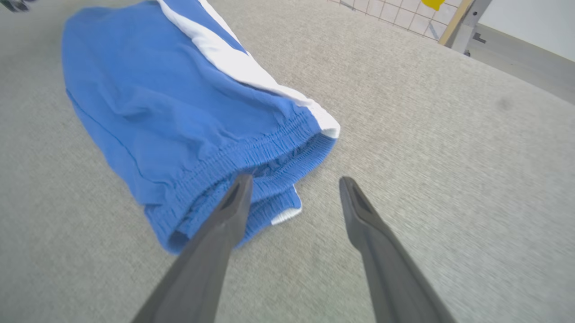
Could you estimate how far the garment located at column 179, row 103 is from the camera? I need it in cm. 16 centimetres.
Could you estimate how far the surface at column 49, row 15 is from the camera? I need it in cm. 29 centimetres.
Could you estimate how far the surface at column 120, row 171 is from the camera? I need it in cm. 15 centimetres.
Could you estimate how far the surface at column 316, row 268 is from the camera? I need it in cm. 14 centimetres.
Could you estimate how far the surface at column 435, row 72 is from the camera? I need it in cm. 22 centimetres.
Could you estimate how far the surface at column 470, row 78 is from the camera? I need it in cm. 22 centimetres.
